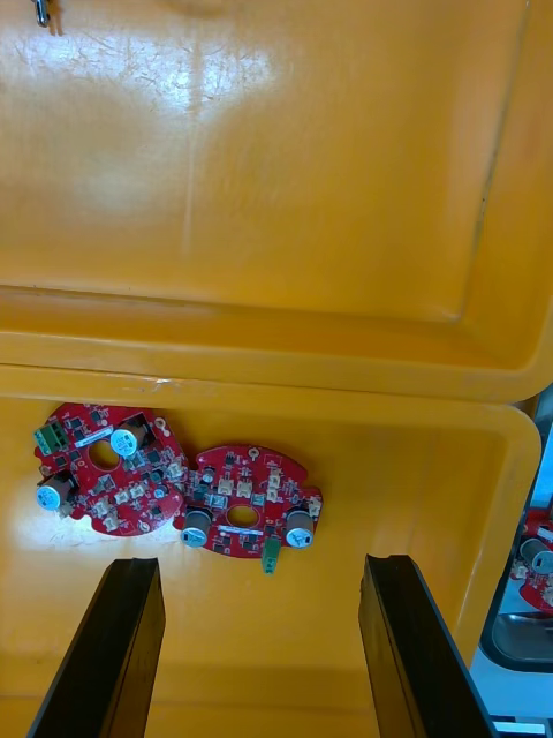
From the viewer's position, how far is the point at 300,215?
0.768 feet

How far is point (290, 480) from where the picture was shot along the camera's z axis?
0.871 feet

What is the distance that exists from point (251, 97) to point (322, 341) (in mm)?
123

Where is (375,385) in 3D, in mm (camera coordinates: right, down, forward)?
(47, 12, 194)

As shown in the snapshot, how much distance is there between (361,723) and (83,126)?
41.1 centimetres

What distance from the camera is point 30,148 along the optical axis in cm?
22.1

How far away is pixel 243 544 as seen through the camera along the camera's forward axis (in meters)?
0.291

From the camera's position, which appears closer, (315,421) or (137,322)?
(137,322)

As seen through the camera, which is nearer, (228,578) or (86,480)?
(86,480)

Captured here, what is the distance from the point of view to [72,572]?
0.981ft

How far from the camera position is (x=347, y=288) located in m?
0.246

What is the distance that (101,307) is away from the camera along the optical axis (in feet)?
0.746

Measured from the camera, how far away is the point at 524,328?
0.652ft

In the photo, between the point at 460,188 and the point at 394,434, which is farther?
the point at 394,434

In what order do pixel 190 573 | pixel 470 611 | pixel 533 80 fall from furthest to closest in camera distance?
pixel 190 573
pixel 470 611
pixel 533 80

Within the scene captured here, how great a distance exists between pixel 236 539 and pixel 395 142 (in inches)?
9.72

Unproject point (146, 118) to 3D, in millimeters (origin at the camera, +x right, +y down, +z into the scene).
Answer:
(-58, -117, 219)

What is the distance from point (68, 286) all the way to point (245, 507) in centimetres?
16.6

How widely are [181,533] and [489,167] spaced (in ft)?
0.864

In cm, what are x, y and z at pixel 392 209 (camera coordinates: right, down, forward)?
(6.6, -7.7, 23.4)

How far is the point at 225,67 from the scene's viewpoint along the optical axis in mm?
213

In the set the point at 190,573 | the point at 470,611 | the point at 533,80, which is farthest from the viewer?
the point at 190,573

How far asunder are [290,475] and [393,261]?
134 mm
